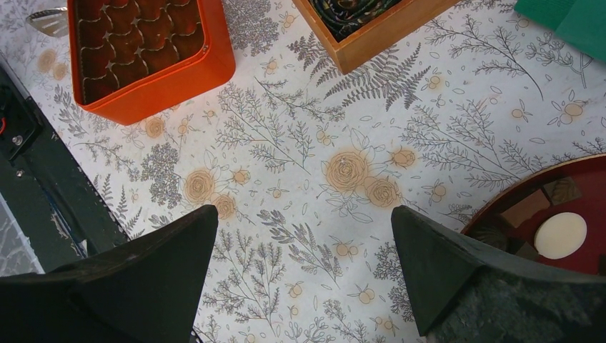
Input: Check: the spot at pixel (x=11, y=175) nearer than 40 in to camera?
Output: yes
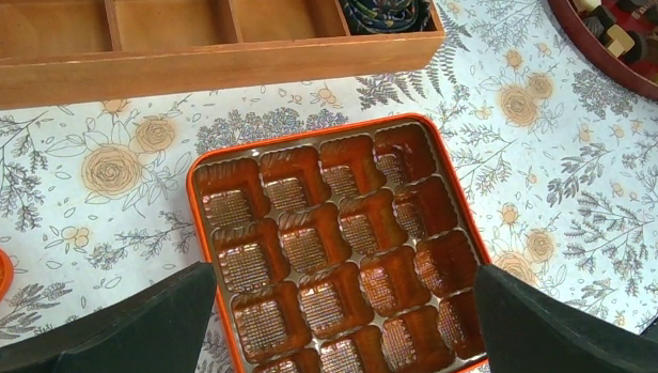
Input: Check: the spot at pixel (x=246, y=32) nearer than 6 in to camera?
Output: no
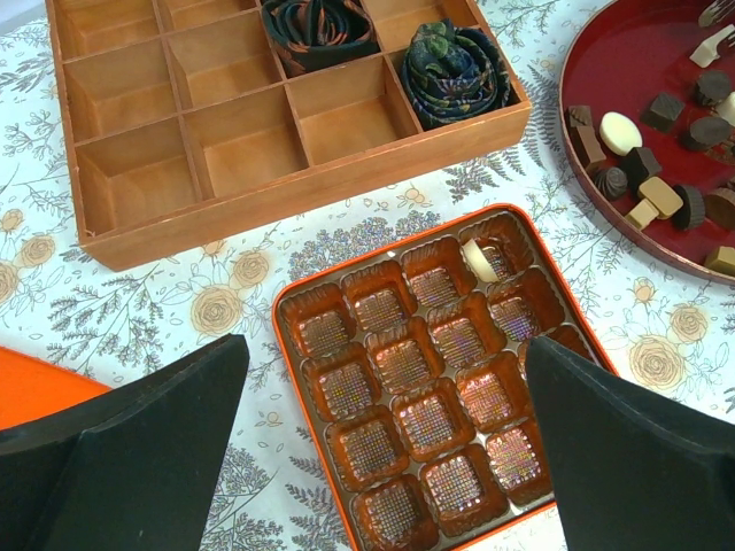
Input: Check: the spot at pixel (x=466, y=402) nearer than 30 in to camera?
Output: yes
